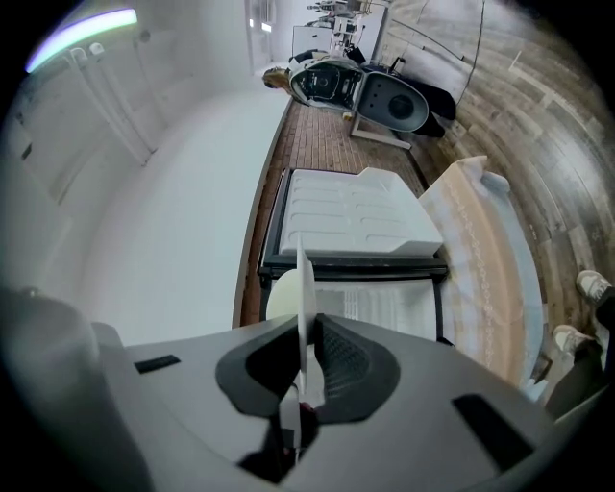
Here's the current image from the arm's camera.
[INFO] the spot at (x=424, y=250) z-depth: 28.9 centimeters.
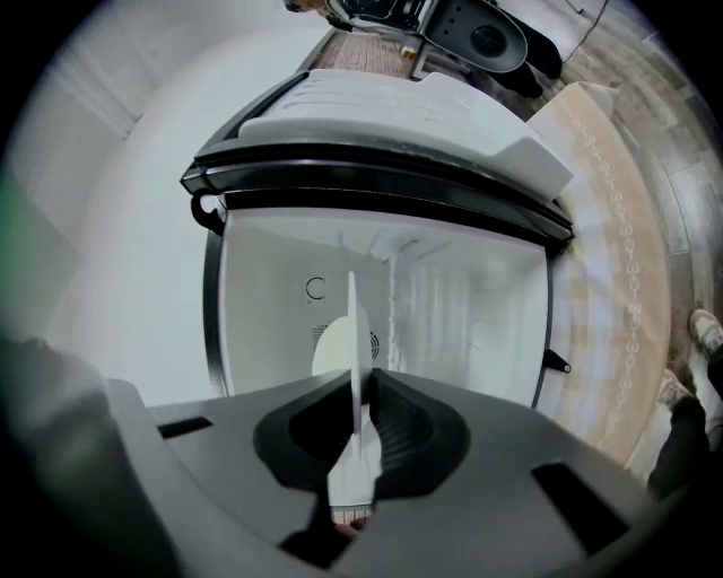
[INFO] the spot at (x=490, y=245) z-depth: 18.4 centimeters.
